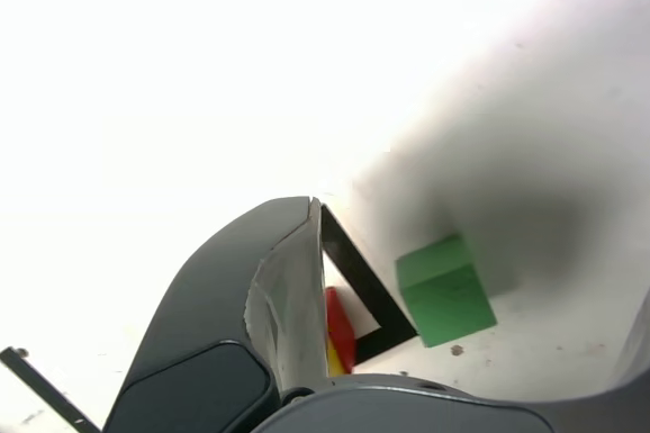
[request] Determine the length of the green cube at (444,289).
[reply] Estimated 54 millimeters.
[request] Estimate depth: the green cube at (444,289).
[reply] I'd say 223 millimeters.
[request] Measure the width of the green cube at (444,289) from the image.
[reply] Close to 38 millimeters.
[request] Measure the straight-line distance from the green cube at (444,289) to the red cube at (341,323).
[reply] Straight line: 75 millimeters.
